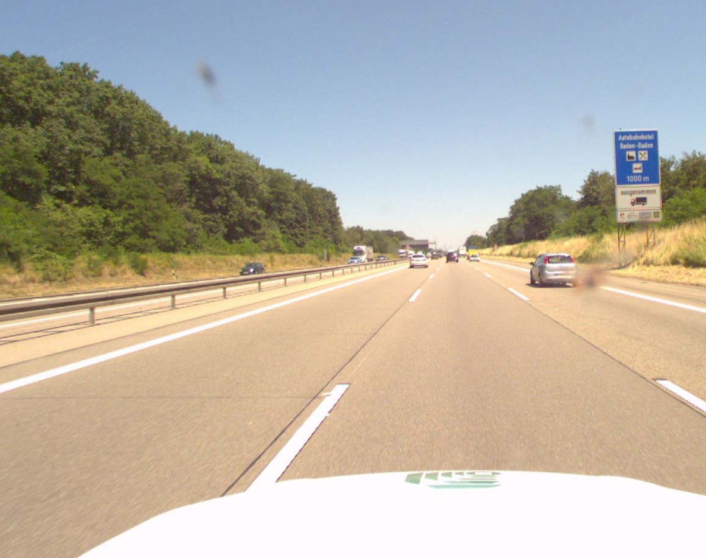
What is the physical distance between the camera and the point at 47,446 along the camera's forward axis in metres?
5.29

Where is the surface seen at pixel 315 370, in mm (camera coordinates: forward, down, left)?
(8040, 1174, 421)

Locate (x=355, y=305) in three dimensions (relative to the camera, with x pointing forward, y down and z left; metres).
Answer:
(17.74, 0.75, -0.23)

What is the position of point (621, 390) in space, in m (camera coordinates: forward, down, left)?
(6.07, 1.20, -2.93)

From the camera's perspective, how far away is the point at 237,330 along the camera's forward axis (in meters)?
12.6

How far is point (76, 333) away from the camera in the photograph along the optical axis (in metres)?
13.2

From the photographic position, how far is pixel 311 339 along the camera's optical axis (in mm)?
10837

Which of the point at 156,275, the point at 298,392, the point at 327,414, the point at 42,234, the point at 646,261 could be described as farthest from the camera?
the point at 156,275

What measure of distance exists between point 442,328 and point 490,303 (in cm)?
586

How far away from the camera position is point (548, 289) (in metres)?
22.0

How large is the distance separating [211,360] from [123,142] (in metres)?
76.5

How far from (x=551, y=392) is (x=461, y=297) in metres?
13.3

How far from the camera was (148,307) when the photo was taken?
20.0m

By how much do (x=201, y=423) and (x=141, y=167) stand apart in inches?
3036

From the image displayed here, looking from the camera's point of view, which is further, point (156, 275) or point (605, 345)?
point (156, 275)

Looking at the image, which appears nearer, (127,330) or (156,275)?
(127,330)

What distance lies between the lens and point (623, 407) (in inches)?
214

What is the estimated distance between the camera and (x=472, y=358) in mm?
8412

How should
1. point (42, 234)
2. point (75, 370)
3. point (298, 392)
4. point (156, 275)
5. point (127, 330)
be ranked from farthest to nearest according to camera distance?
point (156, 275) > point (42, 234) > point (127, 330) > point (75, 370) > point (298, 392)

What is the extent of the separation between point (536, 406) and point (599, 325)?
6.49m

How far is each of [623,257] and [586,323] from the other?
3066 cm

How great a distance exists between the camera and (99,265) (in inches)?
2033

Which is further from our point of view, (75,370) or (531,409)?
(75,370)
